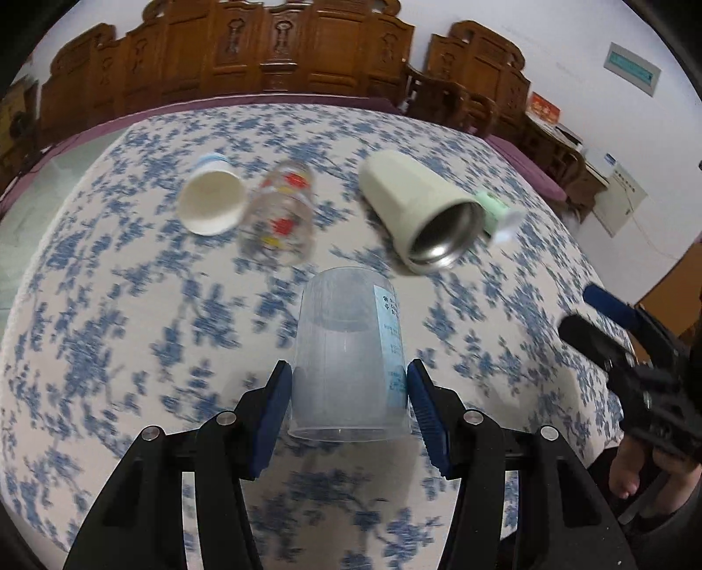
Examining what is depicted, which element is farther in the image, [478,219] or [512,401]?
[478,219]

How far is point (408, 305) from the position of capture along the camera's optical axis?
240 mm

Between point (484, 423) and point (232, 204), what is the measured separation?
259 mm

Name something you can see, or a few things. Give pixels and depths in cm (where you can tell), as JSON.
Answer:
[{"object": "blue-flowered tablecloth", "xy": [132, 343], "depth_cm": 16.5}, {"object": "clear plastic cup", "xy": [349, 350]}]

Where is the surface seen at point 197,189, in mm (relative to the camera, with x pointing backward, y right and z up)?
(-203, -139, 99)

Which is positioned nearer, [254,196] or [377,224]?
[254,196]

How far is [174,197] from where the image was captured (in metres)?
0.266

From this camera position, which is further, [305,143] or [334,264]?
[305,143]

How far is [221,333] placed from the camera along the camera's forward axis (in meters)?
0.190

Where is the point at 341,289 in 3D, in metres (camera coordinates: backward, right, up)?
(-0.129, -0.004, 0.004)

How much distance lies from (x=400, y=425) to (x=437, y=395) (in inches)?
0.93

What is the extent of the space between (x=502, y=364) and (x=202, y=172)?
32.9 cm

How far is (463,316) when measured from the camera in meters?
0.245

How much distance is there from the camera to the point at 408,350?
21.4 cm

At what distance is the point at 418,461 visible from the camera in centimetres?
16.4

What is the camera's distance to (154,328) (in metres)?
0.177

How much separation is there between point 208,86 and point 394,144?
1.029m

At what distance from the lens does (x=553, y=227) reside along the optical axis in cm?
43.1
